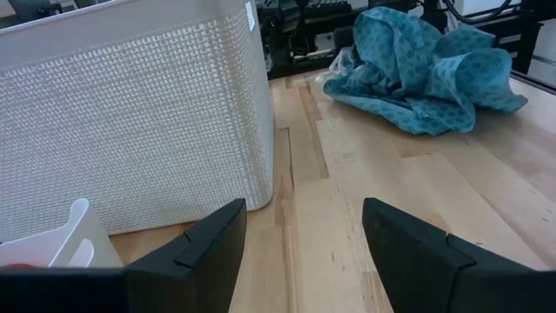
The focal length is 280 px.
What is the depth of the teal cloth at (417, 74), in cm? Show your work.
True span ≈ 27.1 cm
Opposite edges: (343, 58), (526, 98)
Span in pixels = √((526 - 343)² + (98 - 58)²) = 187 px
Distance = focal length · true span / span in pixels = 280 · 27.1 / 187 = 40.6 cm
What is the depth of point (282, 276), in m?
0.238
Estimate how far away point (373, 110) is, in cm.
42.7
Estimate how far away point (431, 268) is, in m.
0.065
